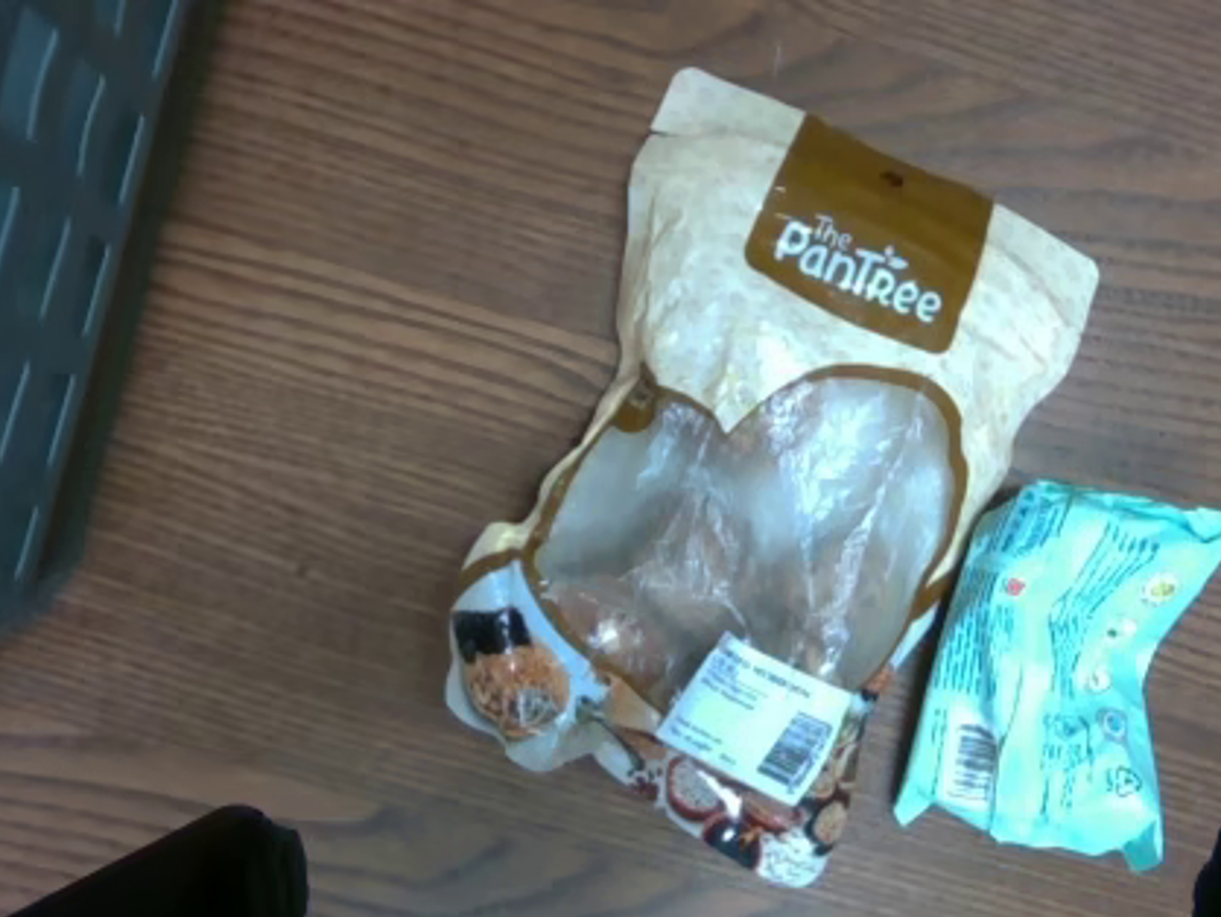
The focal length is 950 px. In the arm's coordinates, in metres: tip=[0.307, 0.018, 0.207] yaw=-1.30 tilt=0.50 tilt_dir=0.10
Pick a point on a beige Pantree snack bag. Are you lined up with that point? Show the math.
Beige Pantree snack bag: at (690, 614)
Going straight down, the gripper lands at: (679, 666)
Gap right in the image ≈ 0.003 m
Gap up in the image ≈ 0.015 m
Image right, in the arm's axes = (cos(yaw), sin(yaw)) = (cos(-1.30), sin(-1.30)) = (0.267, -0.964)
Image up, in the arm's axes = (-sin(yaw), cos(yaw)) = (0.964, 0.267)
Move = gap right × image right + gap up × image up = 0.003 × (0.267, -0.964) + 0.015 × (0.964, 0.267) = (0.015, 0.001) m
Target = tip + move = (0.307, 0.018) + (0.015, 0.001) = (0.322, 0.019) m
Distance to move = √(0.015² + 0.001²) = 0.015 m
Lined up (within 0.02 m)? 0.015 < 0.02, so yes
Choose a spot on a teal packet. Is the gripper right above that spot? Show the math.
Teal packet: at (1093, 565)
Going straight down, the gripper lands at: (679, 666)
Gap right in the image ≈ 0.124 m
Gap up in the image ≈ 0.031 m
Image right, in the arm's axes = (cos(yaw), sin(yaw)) = (cos(-1.30), sin(-1.30)) = (0.267, -0.964)
Image up, in the arm's axes = (-sin(yaw), cos(yaw)) = (0.964, 0.267)
Move = gap right × image right + gap up × image up = 0.124 × (0.267, -0.964) + 0.031 × (0.964, 0.267) = (0.063, -0.111) m
Target = tip + move = (0.307, 0.018) + (0.063, -0.111) = (0.370, -0.093) m
Distance to move = √(0.063² + (-0.111)²) = 0.128 m
Lined up (within 0.02 m)? 0.128 ≥ 0.02, so no
